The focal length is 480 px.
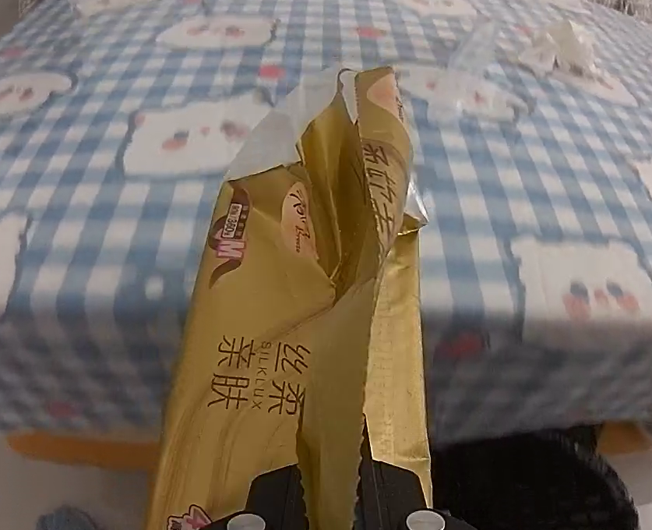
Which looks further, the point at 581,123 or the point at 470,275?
the point at 581,123

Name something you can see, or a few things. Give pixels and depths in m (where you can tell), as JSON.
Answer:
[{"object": "gold wrapper", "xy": [304, 308]}, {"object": "black bin", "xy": [537, 495], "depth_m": 0.411}]

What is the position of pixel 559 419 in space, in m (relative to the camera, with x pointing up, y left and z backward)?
(-0.108, -0.170, -0.305)

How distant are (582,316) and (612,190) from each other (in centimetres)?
11.9

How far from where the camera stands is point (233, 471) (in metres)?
0.10

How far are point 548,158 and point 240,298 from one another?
0.807 feet

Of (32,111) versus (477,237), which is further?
(32,111)

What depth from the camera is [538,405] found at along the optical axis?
279 millimetres

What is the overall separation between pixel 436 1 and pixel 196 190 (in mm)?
378

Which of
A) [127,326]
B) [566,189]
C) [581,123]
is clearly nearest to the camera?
[127,326]

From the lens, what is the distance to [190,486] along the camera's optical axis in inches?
3.75

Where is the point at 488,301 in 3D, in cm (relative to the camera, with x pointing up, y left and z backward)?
(-1.5, -7.3, -20.8)

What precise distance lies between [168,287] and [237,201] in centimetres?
8.0

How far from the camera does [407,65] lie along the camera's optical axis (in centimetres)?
34.4

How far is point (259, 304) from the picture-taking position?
0.396ft

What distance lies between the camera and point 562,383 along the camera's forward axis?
25.4cm

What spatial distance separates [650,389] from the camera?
27.5 cm

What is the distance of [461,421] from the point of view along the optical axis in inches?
11.44
